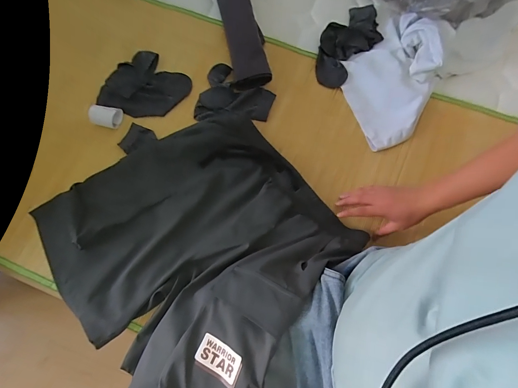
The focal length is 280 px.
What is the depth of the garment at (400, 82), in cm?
64.7
